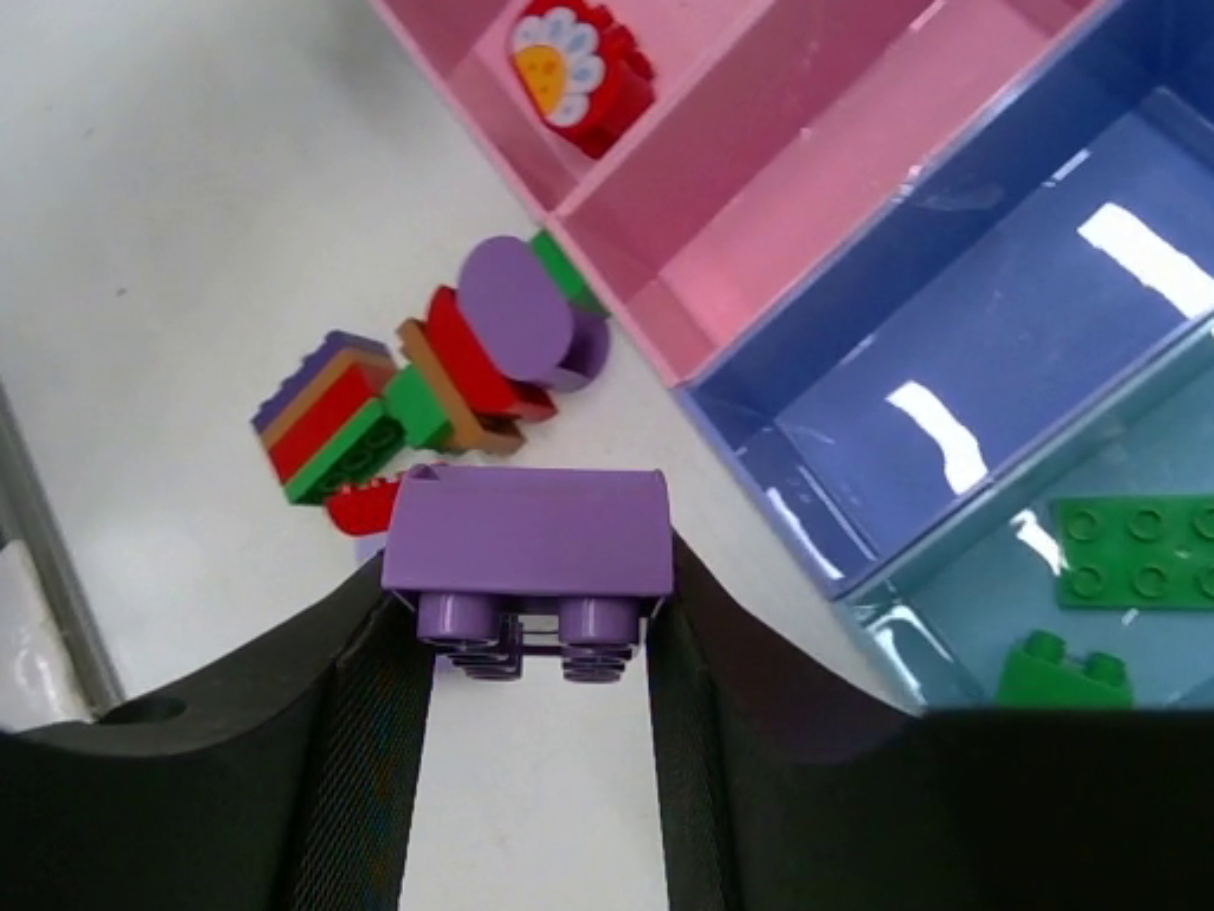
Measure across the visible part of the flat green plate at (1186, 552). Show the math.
True span ≈ 3.2 cm
Opposite edges: (1190, 493), (1190, 609)
Span in pixels = 609 − 493 = 116 px
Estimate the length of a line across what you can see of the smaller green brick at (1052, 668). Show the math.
True span ≈ 3.3 cm
Opposite edges: (1003, 667), (1128, 672)
Span in pixels = √((1128 − 1003)² + (672 − 667)²) = 125 px
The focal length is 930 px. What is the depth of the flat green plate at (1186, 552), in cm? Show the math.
Depth = focal length × true span ÷ span in pixels = 930 × 3.2 ÷ 116 = 25.7 cm
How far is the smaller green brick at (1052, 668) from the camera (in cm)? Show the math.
Depth = focal length × true span ÷ span in pixels = 930 × 3.3 ÷ 125 = 24.6 cm
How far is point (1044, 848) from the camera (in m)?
0.032
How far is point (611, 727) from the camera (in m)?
0.352
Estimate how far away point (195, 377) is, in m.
0.493
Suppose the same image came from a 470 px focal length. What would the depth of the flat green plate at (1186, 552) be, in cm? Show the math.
Depth = focal length × true span ÷ span in pixels = 470 × 3.2 ÷ 116 = 13.0 cm
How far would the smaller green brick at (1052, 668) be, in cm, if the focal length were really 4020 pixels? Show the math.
Depth = focal length × true span ÷ span in pixels = 4020 × 3.3 ÷ 125 = 106.1 cm
